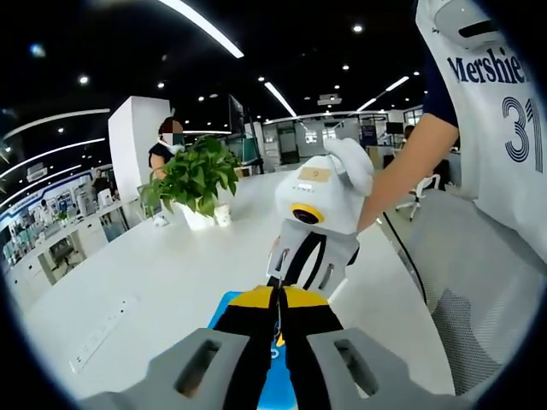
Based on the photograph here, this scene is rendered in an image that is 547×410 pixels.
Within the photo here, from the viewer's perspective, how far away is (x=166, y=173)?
0.536 meters

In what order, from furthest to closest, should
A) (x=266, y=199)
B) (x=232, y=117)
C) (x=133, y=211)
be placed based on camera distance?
(x=133, y=211), (x=232, y=117), (x=266, y=199)

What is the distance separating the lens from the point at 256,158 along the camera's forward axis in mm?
1881

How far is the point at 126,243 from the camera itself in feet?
1.959

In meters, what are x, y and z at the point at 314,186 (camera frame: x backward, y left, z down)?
(-0.129, -0.027, -0.015)

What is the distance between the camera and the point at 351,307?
239mm

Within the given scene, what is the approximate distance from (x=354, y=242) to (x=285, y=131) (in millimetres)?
5381

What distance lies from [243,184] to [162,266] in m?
1.101

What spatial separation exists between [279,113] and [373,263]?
545.7 centimetres

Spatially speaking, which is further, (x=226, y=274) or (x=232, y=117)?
(x=232, y=117)

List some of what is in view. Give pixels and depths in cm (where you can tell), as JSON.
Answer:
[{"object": "potted plant", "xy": [195, 178], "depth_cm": 50.5}, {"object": "mesh office chair", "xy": [486, 332]}]

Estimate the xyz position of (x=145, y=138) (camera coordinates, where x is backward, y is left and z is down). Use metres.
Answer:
(-2.435, 2.337, -1.212)

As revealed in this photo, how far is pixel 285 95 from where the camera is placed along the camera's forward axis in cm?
427.3

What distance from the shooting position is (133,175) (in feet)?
7.762

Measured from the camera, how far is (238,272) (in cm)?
37.6

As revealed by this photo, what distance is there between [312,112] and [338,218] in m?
5.621

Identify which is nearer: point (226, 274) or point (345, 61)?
point (226, 274)

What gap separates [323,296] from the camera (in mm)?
149
